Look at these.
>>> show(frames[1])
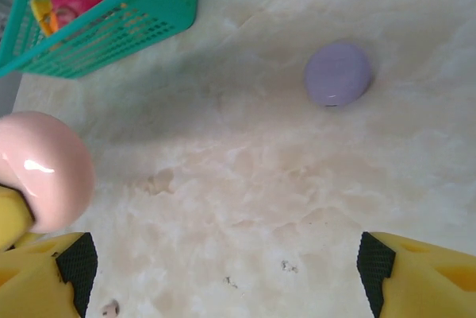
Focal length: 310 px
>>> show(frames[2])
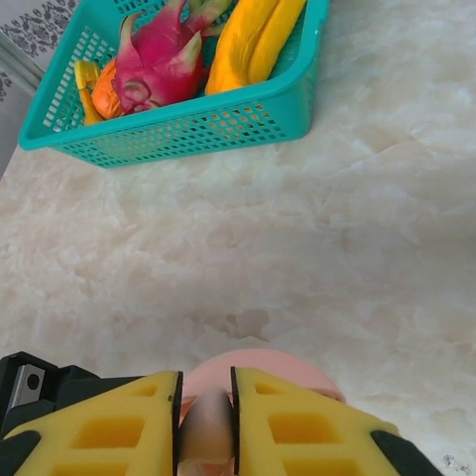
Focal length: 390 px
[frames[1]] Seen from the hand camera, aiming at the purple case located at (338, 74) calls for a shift up.
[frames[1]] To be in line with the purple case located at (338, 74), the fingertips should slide three inches right.
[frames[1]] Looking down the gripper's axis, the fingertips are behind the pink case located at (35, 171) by one inch.
